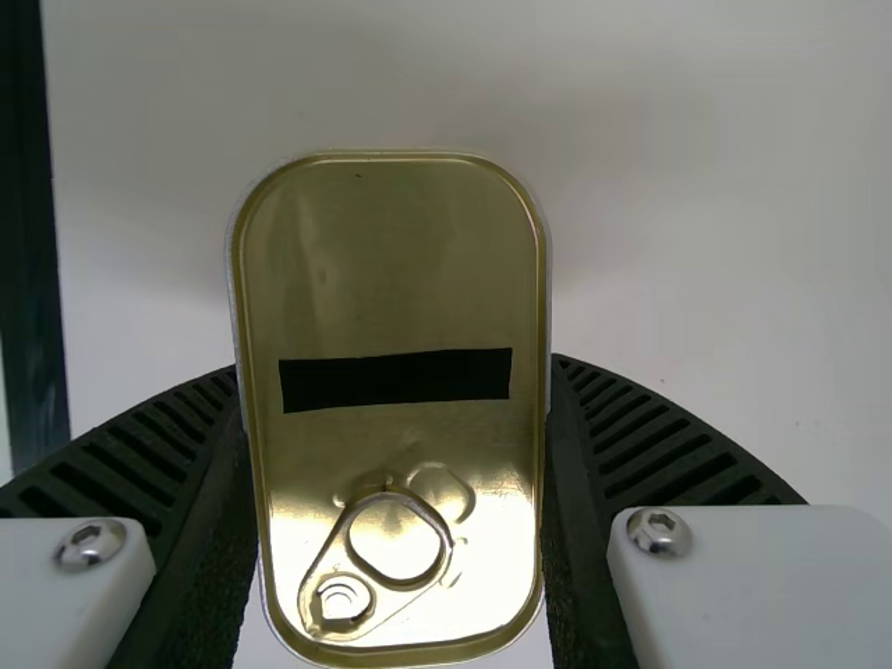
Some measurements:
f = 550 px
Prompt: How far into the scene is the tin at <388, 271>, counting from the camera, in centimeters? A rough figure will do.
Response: Around 9 centimeters.

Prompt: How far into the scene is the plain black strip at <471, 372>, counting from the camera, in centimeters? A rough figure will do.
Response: Around 10 centimeters.

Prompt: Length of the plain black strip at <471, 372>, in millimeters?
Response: Around 40 millimeters.

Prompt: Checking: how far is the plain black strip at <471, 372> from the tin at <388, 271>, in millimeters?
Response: Around 23 millimeters.

